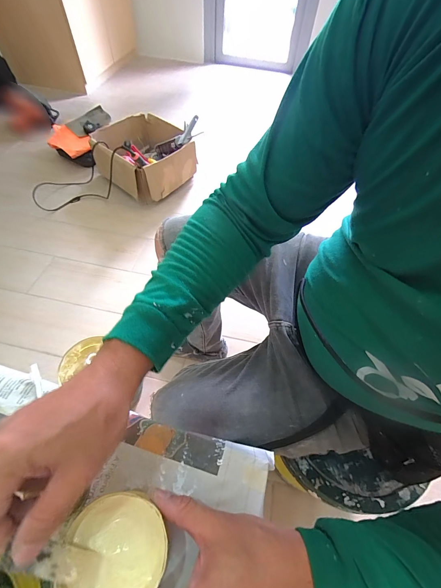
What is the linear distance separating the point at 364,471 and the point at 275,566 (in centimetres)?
36.7

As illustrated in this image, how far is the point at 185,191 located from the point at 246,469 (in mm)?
1354

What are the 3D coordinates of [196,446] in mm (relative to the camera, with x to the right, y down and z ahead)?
(-26, 167, 287)

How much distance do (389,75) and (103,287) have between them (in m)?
1.04

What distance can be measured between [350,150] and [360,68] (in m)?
0.05

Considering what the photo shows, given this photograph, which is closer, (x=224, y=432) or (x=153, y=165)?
(x=224, y=432)

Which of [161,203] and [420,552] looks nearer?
[420,552]

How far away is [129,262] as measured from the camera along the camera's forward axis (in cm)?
112.0

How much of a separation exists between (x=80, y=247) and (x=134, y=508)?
3.588 feet

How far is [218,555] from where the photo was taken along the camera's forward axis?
202 mm

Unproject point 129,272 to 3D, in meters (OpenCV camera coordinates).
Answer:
(-0.367, -0.083, 1.095)

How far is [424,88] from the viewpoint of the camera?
165mm

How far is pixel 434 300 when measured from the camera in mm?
207

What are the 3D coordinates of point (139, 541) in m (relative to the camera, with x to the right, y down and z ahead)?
(-0.072, 0.219, 0.229)

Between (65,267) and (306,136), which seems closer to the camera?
(306,136)

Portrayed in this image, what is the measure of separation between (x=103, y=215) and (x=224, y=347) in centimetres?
83.0

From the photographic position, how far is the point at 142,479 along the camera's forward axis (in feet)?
0.88

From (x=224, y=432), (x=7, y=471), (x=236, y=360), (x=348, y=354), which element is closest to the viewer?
(x=7, y=471)

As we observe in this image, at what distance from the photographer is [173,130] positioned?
55.65 inches

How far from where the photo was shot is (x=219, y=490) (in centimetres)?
26.4

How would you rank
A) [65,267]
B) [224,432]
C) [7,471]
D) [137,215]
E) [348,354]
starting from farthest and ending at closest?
[137,215], [65,267], [224,432], [348,354], [7,471]

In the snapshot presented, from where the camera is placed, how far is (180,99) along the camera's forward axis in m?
1.96

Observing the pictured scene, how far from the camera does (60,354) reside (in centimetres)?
87.3
